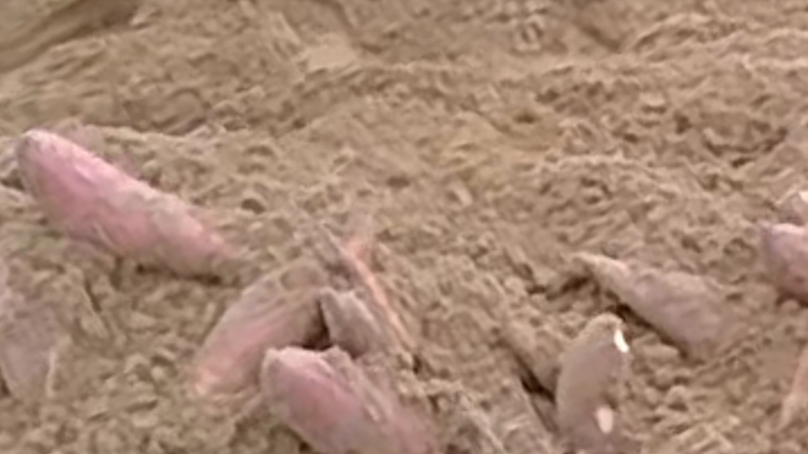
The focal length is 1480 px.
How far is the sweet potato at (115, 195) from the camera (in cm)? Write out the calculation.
Opposite edges: (16, 155), (240, 272)
True size ≈ 14.8 cm
Size in pixels = √((240 − 16)² + (272 − 155)²) = 253 px
Distance from the camera = focal length × true size ÷ size in pixels = 1480 × 14.8 ÷ 253 = 86.6 cm
